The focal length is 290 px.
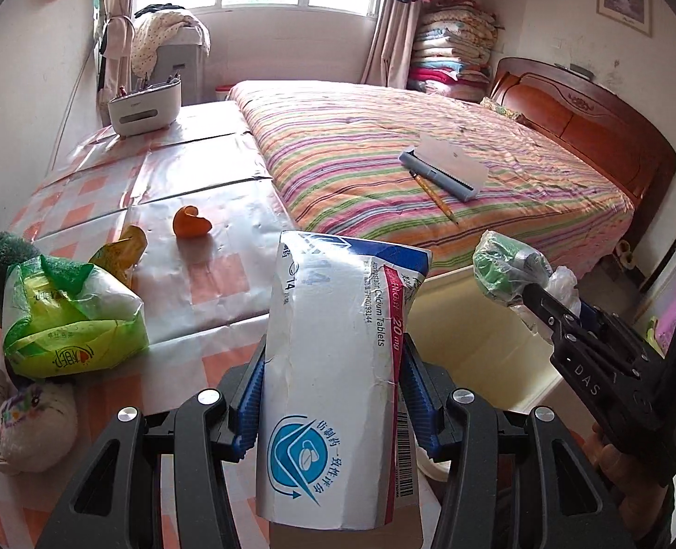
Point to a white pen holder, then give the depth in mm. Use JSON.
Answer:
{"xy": [145, 104], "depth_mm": 502}

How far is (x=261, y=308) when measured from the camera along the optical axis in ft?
0.799

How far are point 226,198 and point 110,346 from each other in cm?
26.2

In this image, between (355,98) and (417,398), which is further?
(355,98)

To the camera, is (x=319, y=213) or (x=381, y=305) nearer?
(x=381, y=305)

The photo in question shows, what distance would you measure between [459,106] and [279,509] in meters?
1.788

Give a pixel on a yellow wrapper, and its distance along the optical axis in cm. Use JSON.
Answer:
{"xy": [122, 249], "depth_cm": 21.1}

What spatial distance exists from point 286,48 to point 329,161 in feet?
7.975

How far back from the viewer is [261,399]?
0.088 metres

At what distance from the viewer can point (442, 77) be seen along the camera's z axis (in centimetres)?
194.7

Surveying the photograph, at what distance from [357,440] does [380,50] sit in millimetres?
3047

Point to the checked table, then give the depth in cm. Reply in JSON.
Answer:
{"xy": [222, 288], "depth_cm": 25.3}

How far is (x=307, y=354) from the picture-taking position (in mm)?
92

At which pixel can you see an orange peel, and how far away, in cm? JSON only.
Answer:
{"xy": [192, 222], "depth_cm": 28.2}

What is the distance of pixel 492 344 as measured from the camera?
0.331 m

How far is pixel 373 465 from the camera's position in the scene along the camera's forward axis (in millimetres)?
71

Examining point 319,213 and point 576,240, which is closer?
point 319,213

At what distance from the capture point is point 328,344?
94mm

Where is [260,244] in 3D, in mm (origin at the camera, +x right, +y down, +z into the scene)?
(-84, -32, 302)

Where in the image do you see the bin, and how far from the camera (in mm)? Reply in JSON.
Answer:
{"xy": [473, 335], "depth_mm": 357}

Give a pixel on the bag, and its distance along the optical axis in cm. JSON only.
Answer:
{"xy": [506, 267], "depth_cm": 18.3}

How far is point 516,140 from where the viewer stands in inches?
40.44

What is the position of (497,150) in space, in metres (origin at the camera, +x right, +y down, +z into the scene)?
(0.510, -0.395, 0.753)
